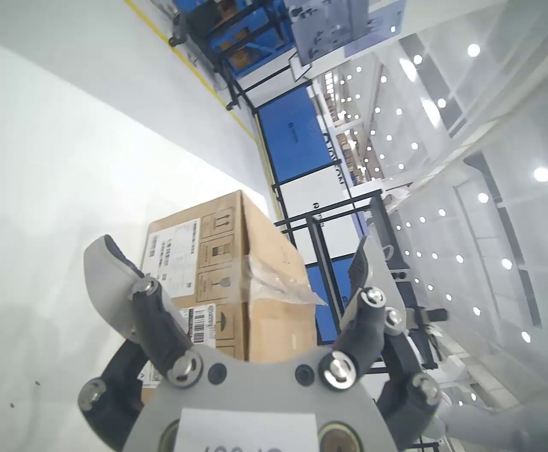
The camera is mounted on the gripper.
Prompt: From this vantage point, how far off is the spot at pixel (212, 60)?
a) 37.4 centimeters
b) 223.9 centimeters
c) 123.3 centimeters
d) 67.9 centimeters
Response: b)

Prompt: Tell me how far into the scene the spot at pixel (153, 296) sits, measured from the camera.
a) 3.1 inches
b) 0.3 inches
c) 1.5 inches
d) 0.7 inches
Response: a)

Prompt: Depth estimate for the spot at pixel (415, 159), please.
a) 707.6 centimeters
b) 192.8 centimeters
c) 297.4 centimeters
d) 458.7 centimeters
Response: d)

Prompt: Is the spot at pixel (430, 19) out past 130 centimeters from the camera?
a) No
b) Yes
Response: b)

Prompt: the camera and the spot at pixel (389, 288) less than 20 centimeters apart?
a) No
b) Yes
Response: b)

